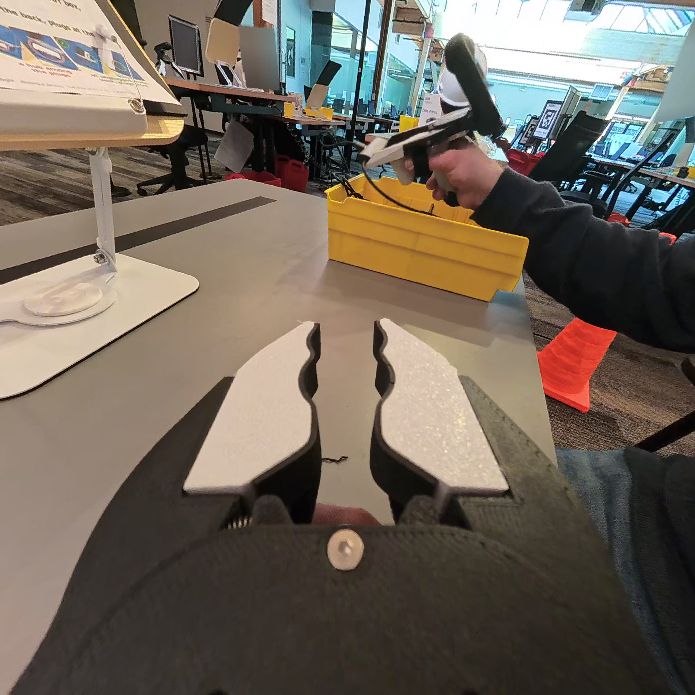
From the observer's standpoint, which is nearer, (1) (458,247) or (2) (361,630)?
(2) (361,630)

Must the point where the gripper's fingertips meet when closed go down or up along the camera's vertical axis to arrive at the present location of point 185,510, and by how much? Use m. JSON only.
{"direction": "down", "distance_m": 0.043}

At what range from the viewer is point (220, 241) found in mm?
488

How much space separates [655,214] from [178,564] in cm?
741.5

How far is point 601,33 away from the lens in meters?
4.74

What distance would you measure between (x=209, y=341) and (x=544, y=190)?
0.49 m

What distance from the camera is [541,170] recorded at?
6.514 ft

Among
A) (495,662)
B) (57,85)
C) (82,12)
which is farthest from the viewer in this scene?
(82,12)

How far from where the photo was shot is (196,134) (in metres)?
2.38

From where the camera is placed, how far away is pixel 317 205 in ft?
2.37

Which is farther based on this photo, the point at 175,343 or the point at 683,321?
the point at 683,321

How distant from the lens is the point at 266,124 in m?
2.84

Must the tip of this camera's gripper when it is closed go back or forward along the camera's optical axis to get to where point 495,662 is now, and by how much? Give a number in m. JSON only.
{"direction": "back", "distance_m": 0.105}

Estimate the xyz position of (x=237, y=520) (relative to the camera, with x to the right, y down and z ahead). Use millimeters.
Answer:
(-23, 37, 62)

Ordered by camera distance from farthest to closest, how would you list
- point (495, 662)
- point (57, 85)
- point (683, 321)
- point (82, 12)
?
1. point (683, 321)
2. point (82, 12)
3. point (57, 85)
4. point (495, 662)

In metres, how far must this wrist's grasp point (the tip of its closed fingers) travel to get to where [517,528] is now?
0.10

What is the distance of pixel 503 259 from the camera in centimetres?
38.7

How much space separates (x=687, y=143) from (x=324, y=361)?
499.6 centimetres

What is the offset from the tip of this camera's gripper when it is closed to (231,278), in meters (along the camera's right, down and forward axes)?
(-0.159, -0.085, 0.257)

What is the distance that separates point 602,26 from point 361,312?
7866 mm

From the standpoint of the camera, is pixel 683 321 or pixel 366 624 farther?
pixel 683 321

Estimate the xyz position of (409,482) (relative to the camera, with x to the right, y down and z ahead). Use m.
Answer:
(0.014, 0.031, 0.067)

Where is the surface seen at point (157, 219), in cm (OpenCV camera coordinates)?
(-34.2, -23.1, 52.4)

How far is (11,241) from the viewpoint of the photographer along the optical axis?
399 millimetres

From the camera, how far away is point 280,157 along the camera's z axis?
3296 mm

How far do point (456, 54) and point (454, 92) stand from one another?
0.20m

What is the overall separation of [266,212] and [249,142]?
129.48 inches
